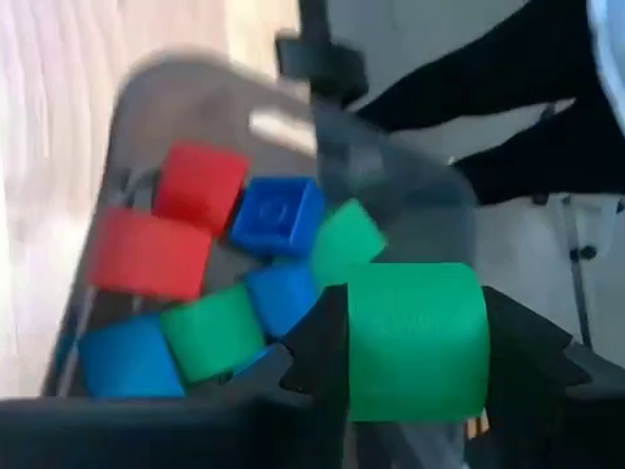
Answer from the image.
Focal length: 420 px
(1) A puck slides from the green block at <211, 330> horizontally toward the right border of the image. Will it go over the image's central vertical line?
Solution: yes
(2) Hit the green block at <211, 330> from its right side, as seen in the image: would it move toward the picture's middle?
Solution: no
